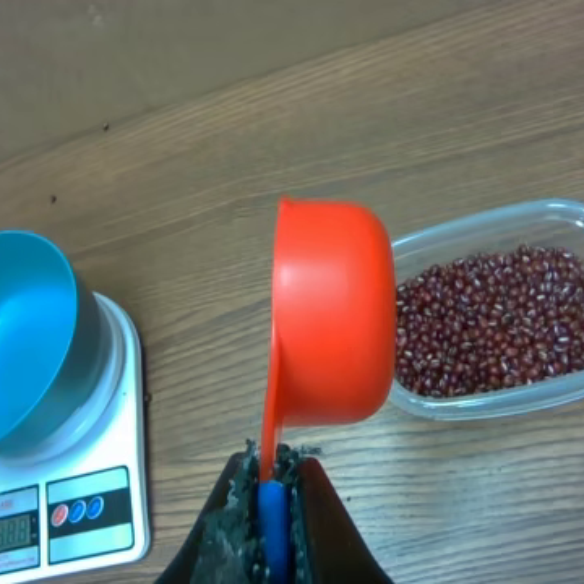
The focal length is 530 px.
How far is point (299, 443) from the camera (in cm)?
37.2
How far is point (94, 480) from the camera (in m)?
0.376
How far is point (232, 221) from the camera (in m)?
0.472
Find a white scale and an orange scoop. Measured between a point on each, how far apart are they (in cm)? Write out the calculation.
White scale: at (51, 503), depth ≈ 37.9 cm
Orange scoop: at (331, 362), depth ≈ 9.3 cm
Gap across the image ≈ 22.9 cm
Depth gap = 37.9 - 9.3 = 28.6 cm
Straight-line distance = √(gap across the image² + depth gap²) = √(22.9² + 28.6²) = 36.6 cm
